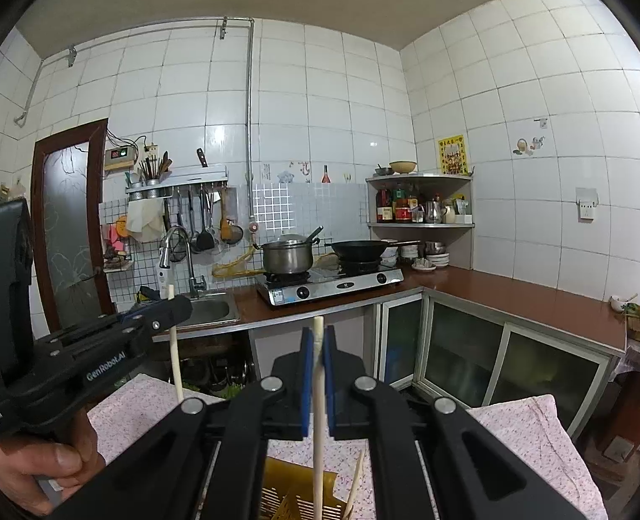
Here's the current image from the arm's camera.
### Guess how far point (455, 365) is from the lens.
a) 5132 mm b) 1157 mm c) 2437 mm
b) 1157 mm

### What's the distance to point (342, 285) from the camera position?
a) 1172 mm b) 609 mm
a) 1172 mm

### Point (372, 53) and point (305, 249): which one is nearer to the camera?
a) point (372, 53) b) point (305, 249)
b) point (305, 249)

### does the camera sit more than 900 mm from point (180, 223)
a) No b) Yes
b) Yes

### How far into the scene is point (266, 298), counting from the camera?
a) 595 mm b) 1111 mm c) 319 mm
b) 1111 mm

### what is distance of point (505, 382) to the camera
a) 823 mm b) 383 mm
a) 823 mm

